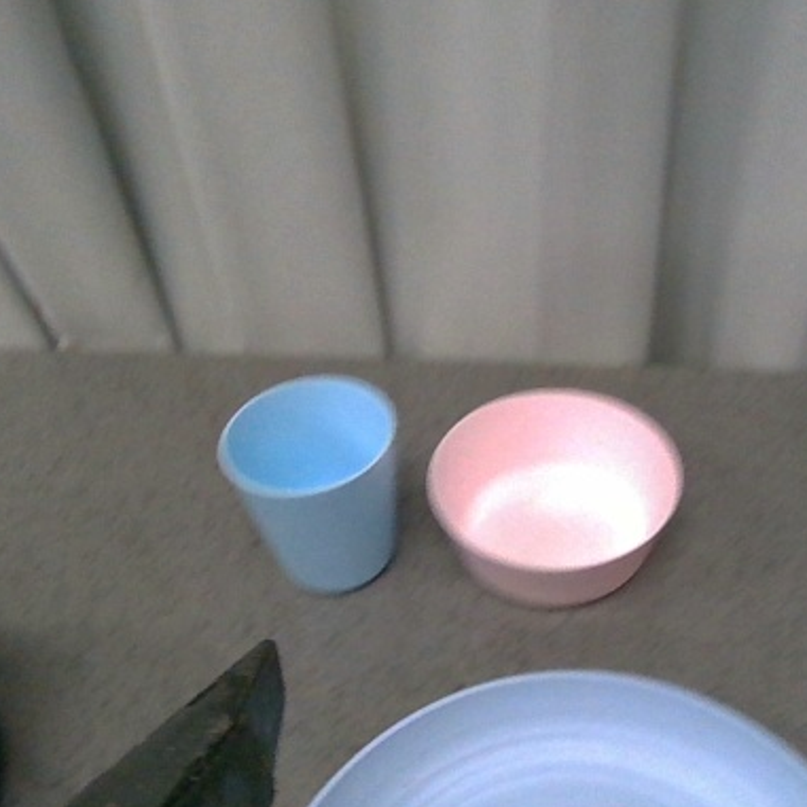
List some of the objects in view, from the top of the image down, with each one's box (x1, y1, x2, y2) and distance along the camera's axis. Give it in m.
- blue cup: [218, 375, 396, 593]; 0.419 m
- pink bowl: [428, 390, 682, 608]; 0.456 m

